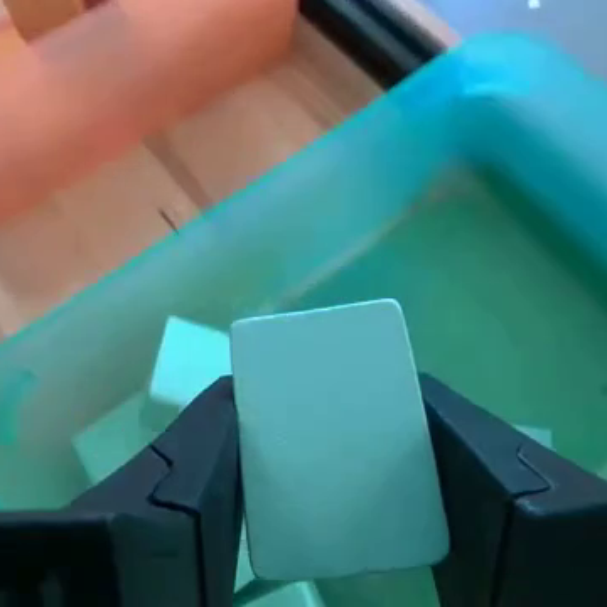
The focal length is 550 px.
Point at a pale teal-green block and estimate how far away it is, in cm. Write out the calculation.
Pixel: (344, 503)
Edges: (317, 310), (353, 574)
Size in pixels = √((353 − 317)² + (574 − 310)²) = 266 px
Real size ≈ 4.0 cm
Distance = focal length × real size ÷ size in pixels = 550 × 4.0 ÷ 266 = 8.3 cm
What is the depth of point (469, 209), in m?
0.206
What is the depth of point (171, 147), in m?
0.228
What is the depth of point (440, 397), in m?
0.091
